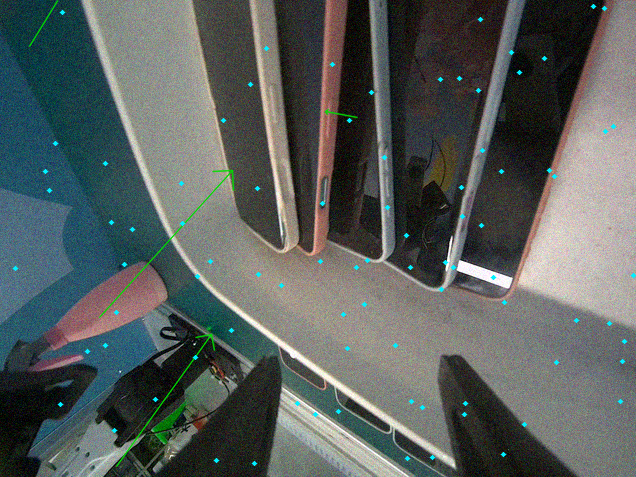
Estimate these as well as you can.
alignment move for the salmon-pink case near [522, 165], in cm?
Shift 7.9 cm right and 5.5 cm up.
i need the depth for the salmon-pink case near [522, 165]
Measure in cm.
The depth is 12.7 cm.
